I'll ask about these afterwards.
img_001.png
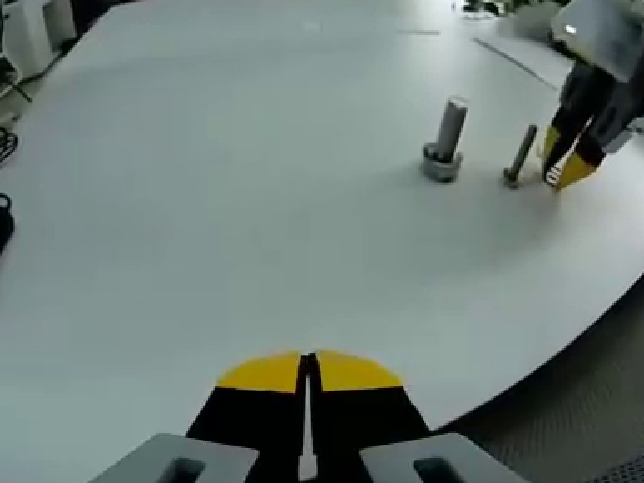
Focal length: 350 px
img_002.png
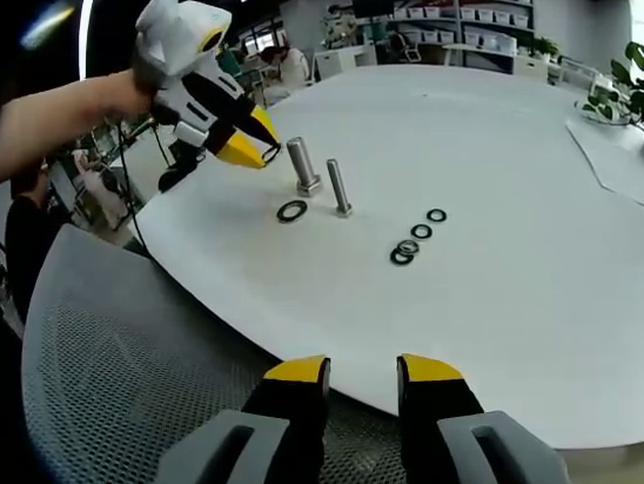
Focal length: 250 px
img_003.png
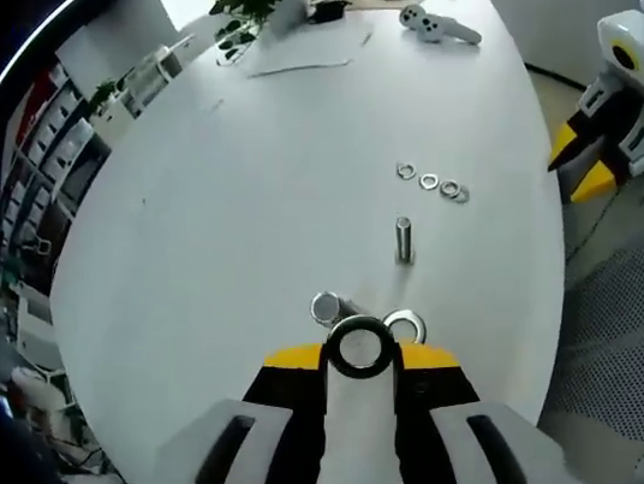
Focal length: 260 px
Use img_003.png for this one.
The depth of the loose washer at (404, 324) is 182 millimetres.
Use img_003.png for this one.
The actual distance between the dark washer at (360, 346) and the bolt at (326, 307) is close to 70 millimetres.
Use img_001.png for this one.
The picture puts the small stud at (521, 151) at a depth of 262 millimetres.
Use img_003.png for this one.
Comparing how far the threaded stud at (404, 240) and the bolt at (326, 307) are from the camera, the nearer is the bolt.
